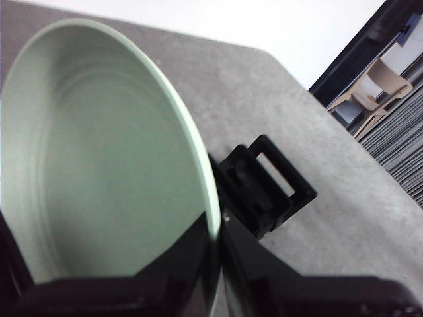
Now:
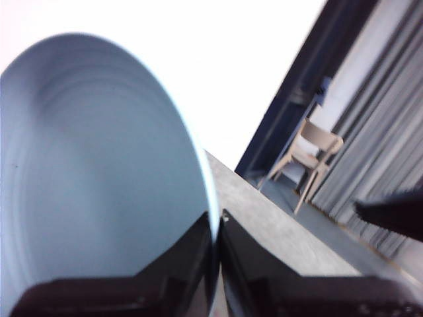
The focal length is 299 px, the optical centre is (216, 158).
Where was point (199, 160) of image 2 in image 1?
moved
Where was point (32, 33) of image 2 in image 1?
out of view
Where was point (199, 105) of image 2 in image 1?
[295, 28]
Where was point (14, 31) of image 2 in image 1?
out of view
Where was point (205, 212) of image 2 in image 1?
on the gripper
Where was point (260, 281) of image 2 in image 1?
on the gripper
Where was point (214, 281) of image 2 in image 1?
on the gripper
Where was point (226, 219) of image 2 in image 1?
on the gripper
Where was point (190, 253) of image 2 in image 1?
on the gripper
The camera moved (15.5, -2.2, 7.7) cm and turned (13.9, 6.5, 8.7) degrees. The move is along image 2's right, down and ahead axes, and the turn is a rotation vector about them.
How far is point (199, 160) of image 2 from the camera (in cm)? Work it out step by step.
Match in image 1: it moved, so can't triangulate
Depth by eye ≈ 14.8 cm
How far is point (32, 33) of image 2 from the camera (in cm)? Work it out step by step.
Match in image 1: out of view, so can't triangulate
Depth by eye ≈ 55.3 cm
